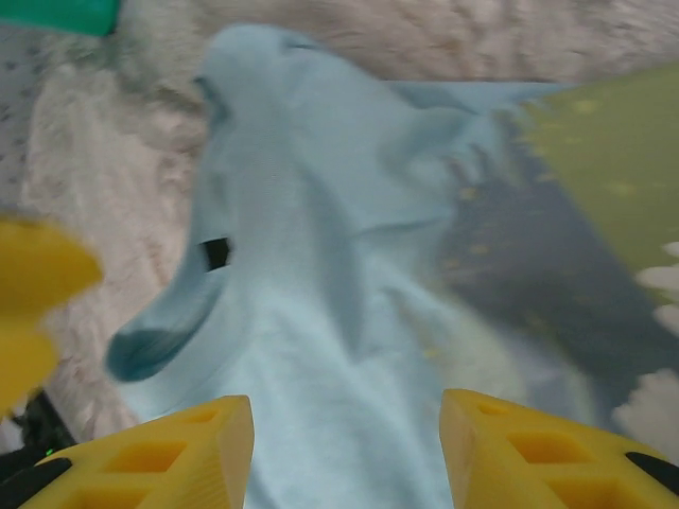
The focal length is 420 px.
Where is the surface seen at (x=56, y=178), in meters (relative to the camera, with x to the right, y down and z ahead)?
(-0.302, -0.081, 0.436)

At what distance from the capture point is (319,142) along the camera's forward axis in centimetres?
17.9

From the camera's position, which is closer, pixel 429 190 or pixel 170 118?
pixel 429 190

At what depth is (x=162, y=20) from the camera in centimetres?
31.3

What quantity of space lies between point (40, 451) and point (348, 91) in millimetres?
447

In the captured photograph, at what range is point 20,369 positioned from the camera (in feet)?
0.370

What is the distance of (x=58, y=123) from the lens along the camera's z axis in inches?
17.10

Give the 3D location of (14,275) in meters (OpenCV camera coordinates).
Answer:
(-0.127, 0.008, 0.160)

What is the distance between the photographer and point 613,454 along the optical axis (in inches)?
2.47

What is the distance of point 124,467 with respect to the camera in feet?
0.224

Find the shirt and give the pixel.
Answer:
(318,318)

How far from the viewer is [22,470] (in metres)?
0.371

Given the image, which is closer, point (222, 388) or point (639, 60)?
point (639, 60)

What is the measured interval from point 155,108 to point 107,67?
100 millimetres

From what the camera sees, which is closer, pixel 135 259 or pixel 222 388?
pixel 222 388

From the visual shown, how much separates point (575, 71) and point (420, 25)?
0.230ft

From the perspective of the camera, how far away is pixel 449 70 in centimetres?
17.3

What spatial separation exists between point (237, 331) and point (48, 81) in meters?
0.439
